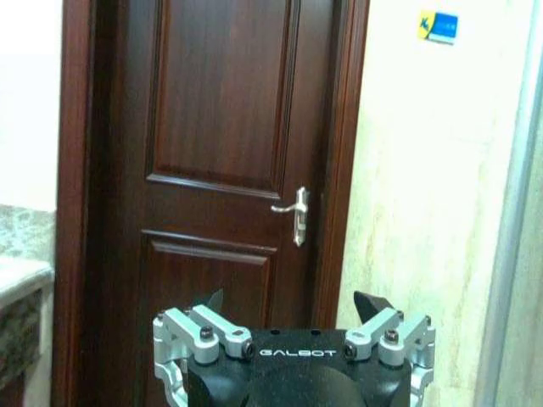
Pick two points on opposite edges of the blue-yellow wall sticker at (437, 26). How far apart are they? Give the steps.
True size ≈ 11.5 cm
Endpoints: (418, 23), (455, 30)
Size in the image = √((455 - 418)² + (30 - 23)²) = 38 px
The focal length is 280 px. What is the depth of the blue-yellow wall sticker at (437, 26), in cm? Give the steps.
Depth = focal length · true size / size in the image = 280 · 11.5 / 38 = 84.7 cm
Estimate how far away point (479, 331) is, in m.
0.855
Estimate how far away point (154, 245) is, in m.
0.869
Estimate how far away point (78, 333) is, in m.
0.777
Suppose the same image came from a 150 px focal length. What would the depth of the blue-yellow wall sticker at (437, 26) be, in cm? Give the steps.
Depth = focal length · true size / size in the image = 150 · 11.5 / 38 = 45.4 cm
